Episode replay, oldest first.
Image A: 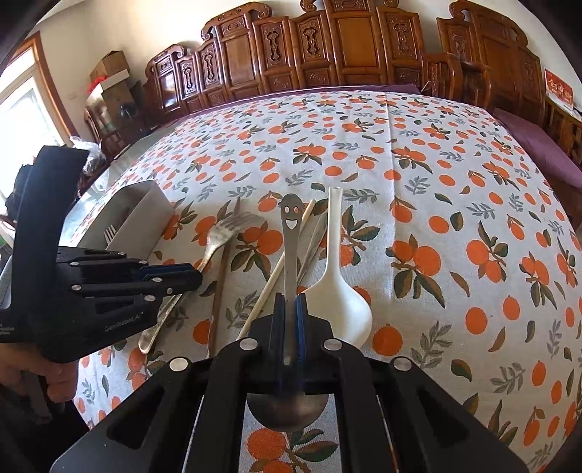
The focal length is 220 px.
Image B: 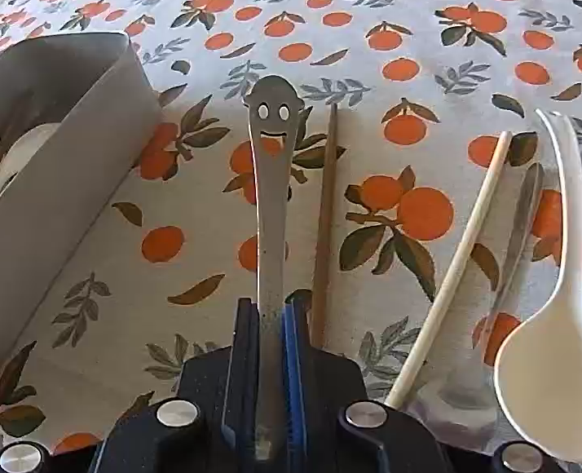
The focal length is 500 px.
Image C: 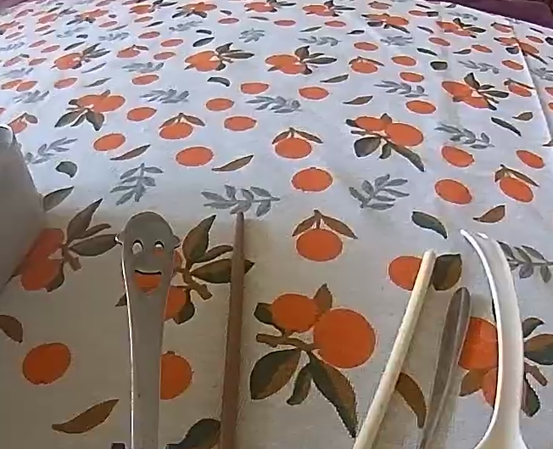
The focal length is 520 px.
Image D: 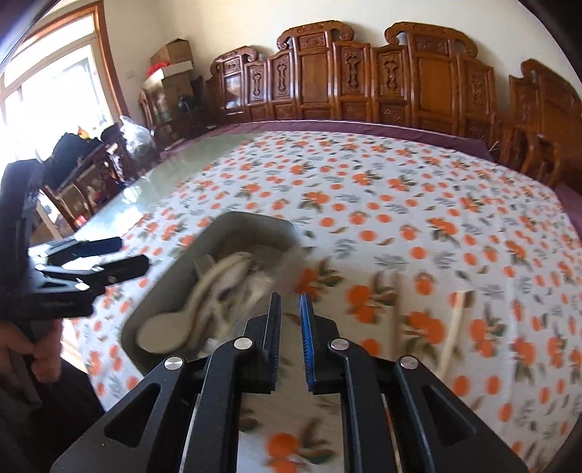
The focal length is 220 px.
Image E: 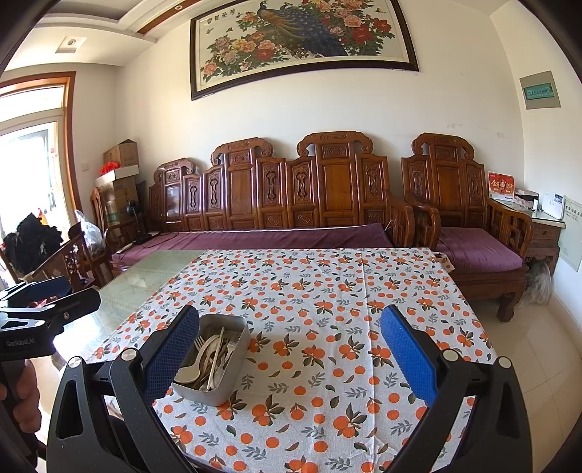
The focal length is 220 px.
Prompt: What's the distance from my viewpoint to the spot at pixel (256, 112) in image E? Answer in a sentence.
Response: Its depth is about 146 cm.

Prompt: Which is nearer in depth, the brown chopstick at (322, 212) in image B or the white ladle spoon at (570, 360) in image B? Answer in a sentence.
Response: The white ladle spoon is in front.

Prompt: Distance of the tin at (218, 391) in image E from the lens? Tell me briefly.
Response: Somewhere near 30 cm.

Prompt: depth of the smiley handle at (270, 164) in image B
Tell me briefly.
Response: 15 cm from the camera.

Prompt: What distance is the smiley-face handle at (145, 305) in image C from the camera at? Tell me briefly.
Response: Approximately 14 cm.

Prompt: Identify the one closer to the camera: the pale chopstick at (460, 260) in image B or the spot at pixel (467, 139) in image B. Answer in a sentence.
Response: The pale chopstick at (460, 260) in image B is nearer.

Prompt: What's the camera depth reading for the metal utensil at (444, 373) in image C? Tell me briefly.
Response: Close to 18 cm.

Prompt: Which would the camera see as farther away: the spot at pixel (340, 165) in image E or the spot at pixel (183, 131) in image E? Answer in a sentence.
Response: The farther one is the spot at pixel (183, 131) in image E.

